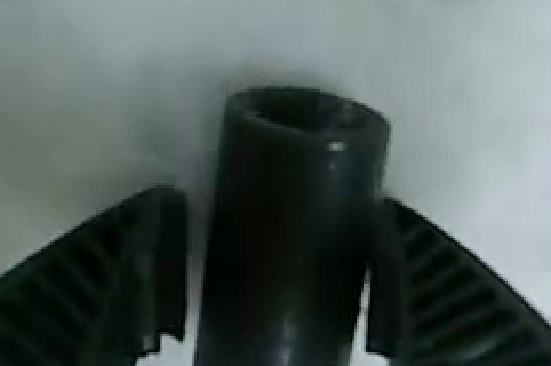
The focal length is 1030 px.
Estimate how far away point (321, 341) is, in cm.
11.7
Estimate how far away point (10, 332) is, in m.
0.102
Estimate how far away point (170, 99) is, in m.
0.116
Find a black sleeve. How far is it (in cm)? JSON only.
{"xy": [286, 257], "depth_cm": 11.3}
